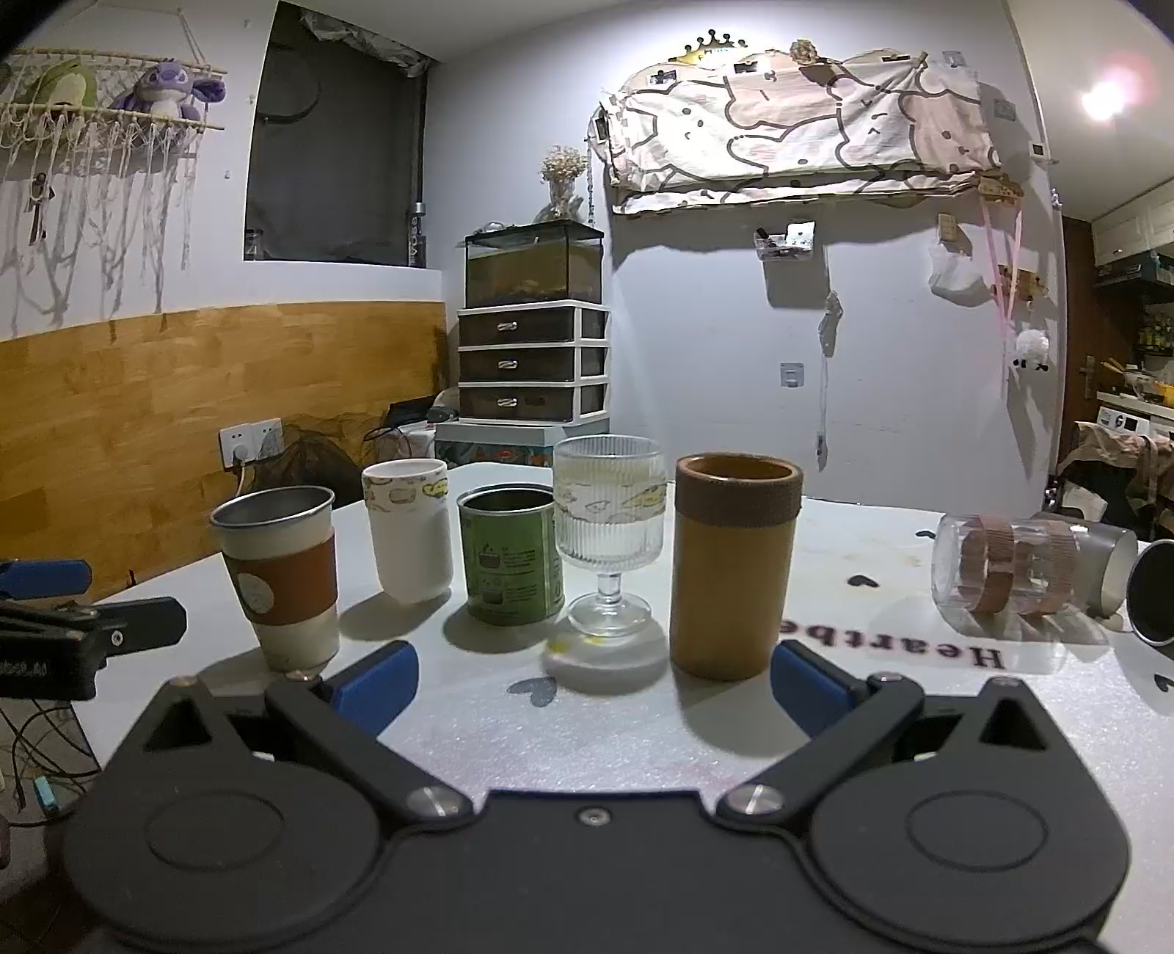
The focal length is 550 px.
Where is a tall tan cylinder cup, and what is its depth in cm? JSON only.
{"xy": [735, 501], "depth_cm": 27.4}
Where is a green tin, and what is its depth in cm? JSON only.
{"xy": [507, 525], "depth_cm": 35.3}
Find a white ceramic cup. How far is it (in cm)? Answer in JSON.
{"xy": [405, 494], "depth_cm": 36.7}
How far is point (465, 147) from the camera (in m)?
1.388
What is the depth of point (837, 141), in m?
0.940
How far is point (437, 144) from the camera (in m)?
1.423
